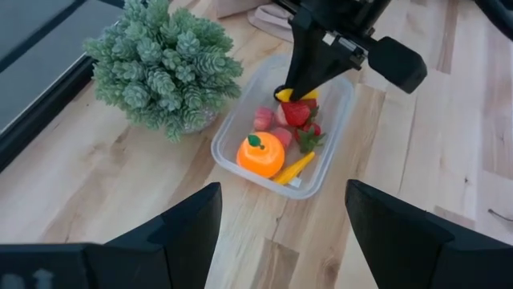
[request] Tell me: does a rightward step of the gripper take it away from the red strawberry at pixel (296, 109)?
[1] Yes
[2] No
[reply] 2
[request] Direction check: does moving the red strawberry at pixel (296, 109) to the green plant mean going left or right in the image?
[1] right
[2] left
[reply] 2
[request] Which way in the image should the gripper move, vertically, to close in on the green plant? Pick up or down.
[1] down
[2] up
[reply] 2
